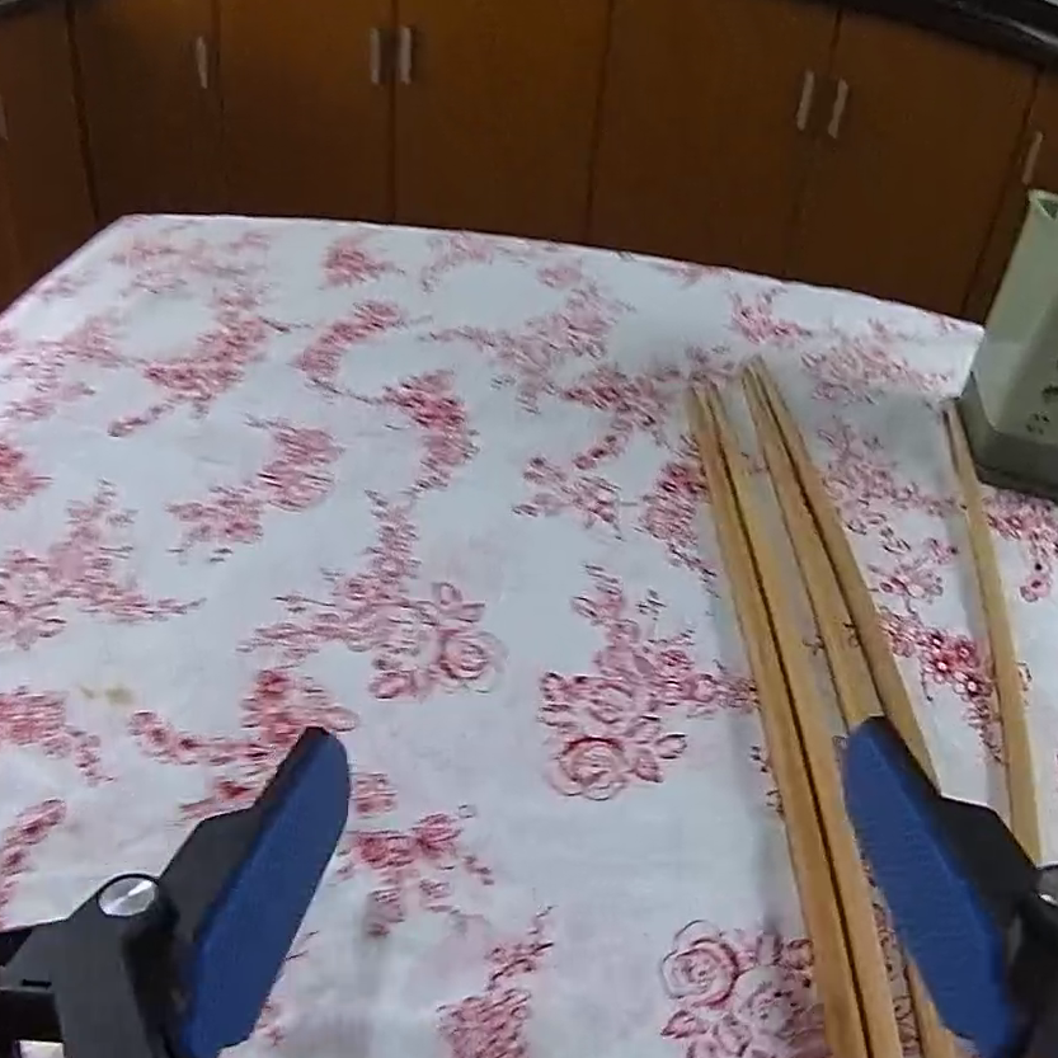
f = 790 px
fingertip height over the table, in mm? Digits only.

50

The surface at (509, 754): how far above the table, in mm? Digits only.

0

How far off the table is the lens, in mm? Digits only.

166

